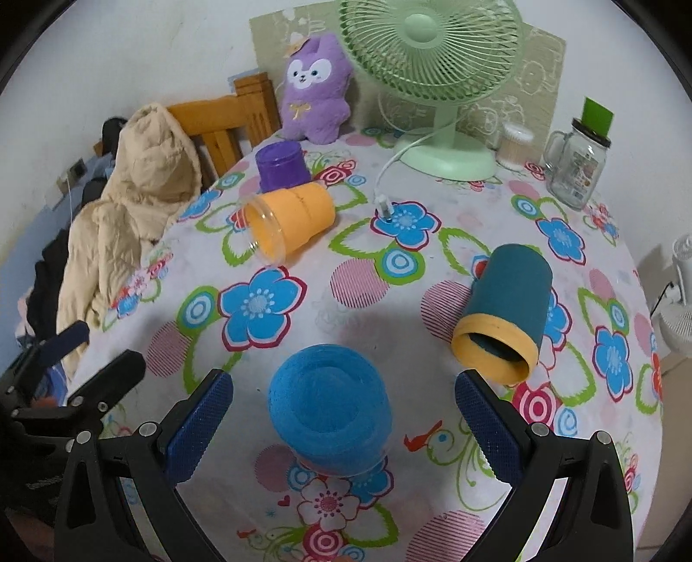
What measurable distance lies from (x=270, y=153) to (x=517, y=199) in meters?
0.329

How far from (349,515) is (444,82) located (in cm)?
40.1

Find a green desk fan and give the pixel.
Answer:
(437, 65)

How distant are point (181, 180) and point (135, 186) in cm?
13.3

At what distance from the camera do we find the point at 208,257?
0.909 ft

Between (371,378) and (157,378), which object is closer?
(371,378)

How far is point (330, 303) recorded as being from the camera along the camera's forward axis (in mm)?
229

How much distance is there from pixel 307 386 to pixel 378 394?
0.100 ft

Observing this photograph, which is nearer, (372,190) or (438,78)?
(438,78)

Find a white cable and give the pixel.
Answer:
(384, 199)

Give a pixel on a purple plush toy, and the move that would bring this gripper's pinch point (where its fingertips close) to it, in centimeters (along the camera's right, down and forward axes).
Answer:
(313, 100), offset (-5.2, -36.7, 22.8)

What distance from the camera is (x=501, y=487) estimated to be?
128mm

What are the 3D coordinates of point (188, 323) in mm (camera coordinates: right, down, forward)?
(-152, 27, 229)

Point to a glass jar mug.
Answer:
[577, 168]

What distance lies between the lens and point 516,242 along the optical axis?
10.03 inches

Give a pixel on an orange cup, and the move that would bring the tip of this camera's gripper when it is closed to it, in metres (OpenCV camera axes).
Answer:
[288,222], offset (-0.048, -0.099, 0.089)

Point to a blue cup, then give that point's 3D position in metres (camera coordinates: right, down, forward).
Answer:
(330,415), at (-0.005, 0.049, 0.103)

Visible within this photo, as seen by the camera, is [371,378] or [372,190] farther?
[372,190]

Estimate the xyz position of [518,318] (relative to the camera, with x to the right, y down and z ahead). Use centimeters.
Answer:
(11.1, 1.4, 14.3)

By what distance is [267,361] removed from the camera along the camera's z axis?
0.665 feet

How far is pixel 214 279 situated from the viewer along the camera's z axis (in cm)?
25.7

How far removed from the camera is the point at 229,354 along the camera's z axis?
20.8 centimetres

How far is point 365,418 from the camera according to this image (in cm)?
10.1
